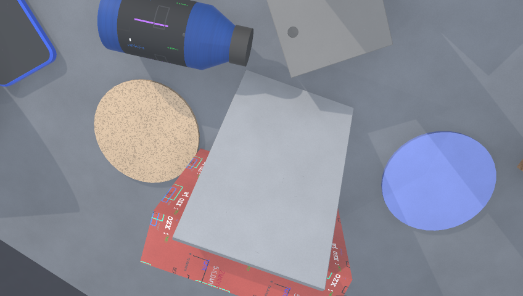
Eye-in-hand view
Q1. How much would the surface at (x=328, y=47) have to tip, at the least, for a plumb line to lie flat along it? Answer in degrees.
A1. 90

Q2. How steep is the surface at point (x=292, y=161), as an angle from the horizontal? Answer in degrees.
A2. 56

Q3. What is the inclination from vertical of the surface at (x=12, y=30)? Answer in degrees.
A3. 90

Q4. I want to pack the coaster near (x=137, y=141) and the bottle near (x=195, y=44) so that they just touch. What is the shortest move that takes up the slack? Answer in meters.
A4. 0.029

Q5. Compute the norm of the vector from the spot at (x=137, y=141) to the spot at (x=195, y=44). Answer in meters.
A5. 0.129

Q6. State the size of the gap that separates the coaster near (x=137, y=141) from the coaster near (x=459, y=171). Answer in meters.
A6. 0.176

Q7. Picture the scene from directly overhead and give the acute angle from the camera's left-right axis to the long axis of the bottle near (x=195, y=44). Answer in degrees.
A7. 11

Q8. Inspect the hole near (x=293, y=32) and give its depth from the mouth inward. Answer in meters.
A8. 0.004

